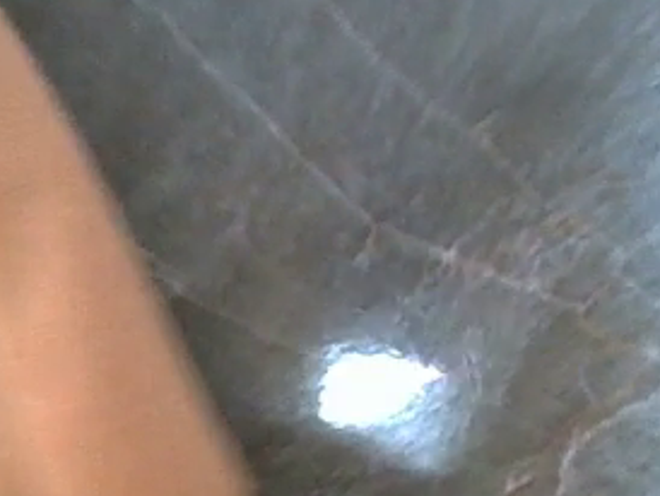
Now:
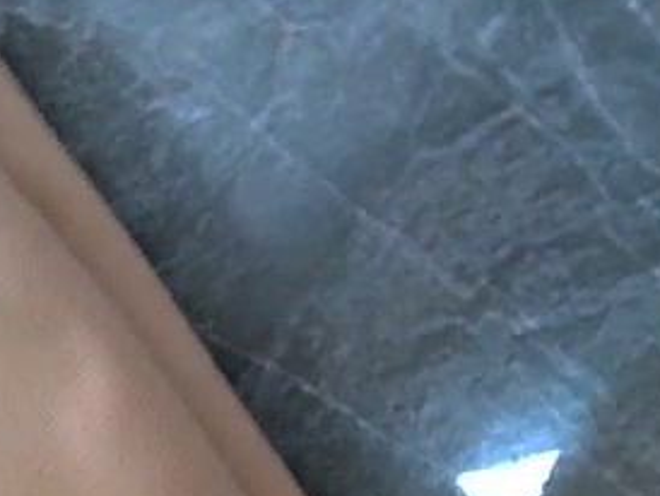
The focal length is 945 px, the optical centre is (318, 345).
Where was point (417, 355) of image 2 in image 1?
moved
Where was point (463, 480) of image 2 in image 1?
moved
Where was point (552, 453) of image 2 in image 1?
moved
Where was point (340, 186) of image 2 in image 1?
moved
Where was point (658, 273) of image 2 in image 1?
moved
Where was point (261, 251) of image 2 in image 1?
moved
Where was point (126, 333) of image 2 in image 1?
moved
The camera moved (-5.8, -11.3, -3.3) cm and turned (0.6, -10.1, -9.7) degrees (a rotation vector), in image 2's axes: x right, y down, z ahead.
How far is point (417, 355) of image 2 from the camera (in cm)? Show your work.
Match in image 1: it moved, so can't triangulate
Depth by eye ≈ 7.8 cm
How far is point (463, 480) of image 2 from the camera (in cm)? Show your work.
Match in image 1: it moved, so can't triangulate
Depth by eye ≈ 8.2 cm
